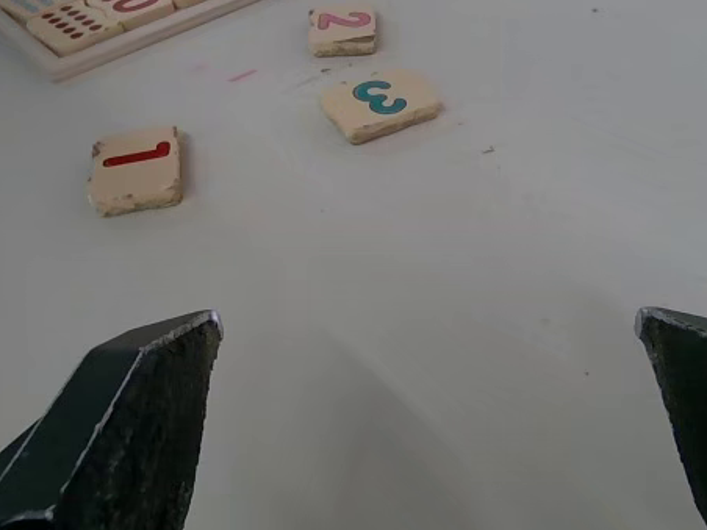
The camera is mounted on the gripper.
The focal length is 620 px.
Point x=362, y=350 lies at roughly 14 cm from the camera.
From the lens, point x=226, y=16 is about 27 cm away.
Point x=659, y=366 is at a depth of 9 cm.
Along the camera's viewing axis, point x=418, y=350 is 14 cm out.
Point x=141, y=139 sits 20 cm from the camera.
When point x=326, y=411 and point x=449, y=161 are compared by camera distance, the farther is point x=449, y=161.
